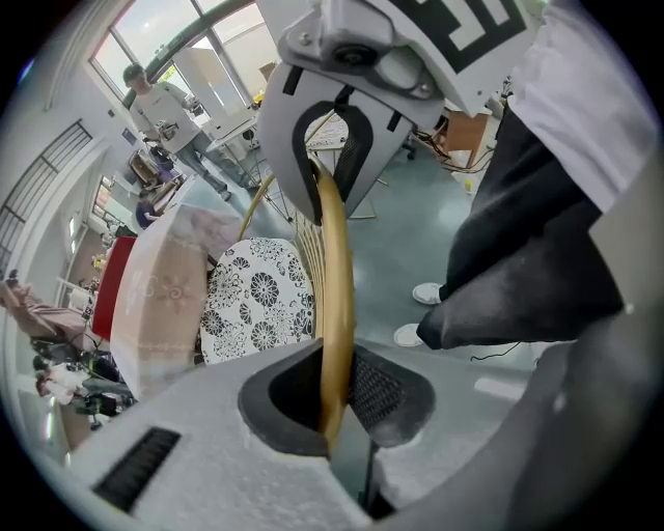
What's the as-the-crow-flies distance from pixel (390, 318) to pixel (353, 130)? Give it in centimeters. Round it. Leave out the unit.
78
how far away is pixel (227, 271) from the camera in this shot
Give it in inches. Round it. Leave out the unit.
17
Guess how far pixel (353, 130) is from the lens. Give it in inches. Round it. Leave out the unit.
4
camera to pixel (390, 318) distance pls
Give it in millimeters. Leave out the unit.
718
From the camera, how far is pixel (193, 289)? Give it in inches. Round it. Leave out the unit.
17
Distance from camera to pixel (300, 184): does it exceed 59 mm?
yes
